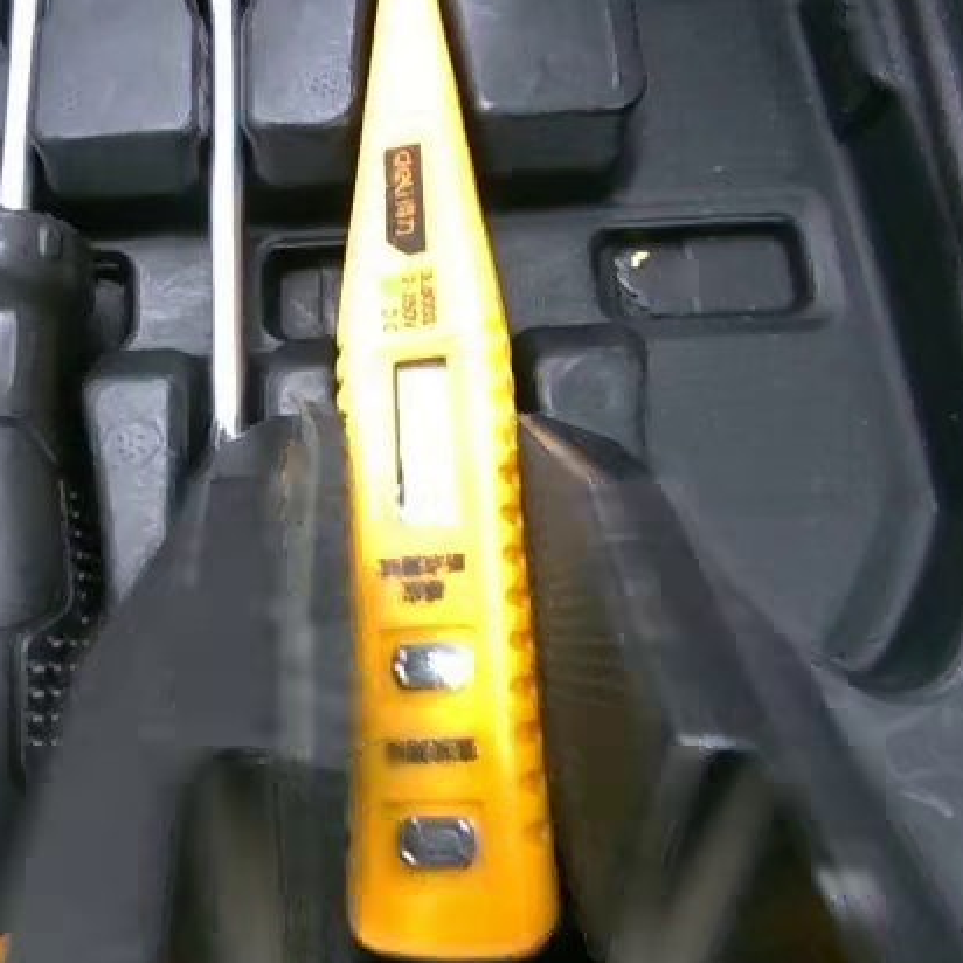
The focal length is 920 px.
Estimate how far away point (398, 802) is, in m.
0.086
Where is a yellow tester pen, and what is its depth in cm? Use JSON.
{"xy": [419, 620], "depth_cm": 9.1}
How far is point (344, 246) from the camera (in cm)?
13.0
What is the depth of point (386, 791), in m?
0.086
